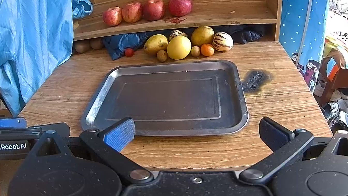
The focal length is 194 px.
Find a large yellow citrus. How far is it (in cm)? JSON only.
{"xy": [179, 46], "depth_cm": 45.3}
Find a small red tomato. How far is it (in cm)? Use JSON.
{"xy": [128, 52], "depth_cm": 51.0}
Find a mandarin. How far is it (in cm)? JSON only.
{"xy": [207, 50], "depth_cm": 46.4}
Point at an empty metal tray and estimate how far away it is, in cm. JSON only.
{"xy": [101, 93], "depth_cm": 38.1}
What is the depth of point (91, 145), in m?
0.071
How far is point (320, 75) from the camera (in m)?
1.102
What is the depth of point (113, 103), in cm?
36.5
